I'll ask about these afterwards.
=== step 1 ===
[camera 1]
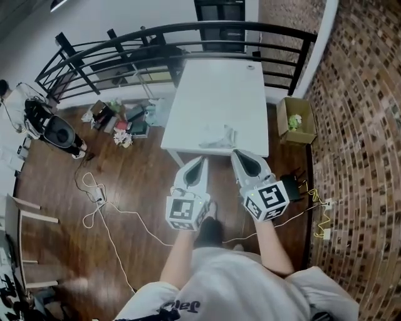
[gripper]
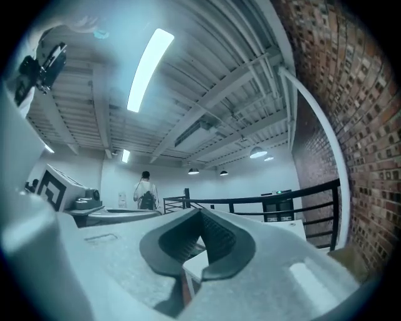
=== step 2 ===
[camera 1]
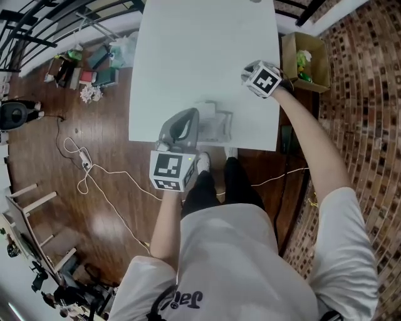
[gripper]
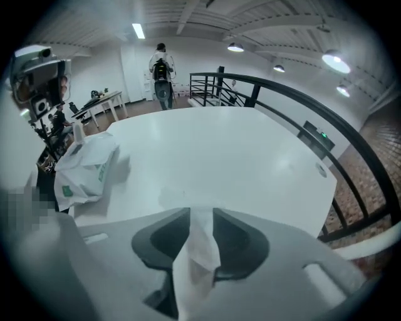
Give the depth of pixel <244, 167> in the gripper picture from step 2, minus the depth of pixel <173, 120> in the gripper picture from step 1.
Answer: -2.21 m
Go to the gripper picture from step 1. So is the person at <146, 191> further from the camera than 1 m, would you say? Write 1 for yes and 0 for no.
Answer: 1
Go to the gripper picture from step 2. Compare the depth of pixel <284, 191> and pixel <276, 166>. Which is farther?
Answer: pixel <276, 166>
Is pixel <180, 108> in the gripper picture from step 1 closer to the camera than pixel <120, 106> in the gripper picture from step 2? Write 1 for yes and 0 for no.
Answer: 1
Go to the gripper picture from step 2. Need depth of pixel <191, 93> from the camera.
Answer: 2.97 m
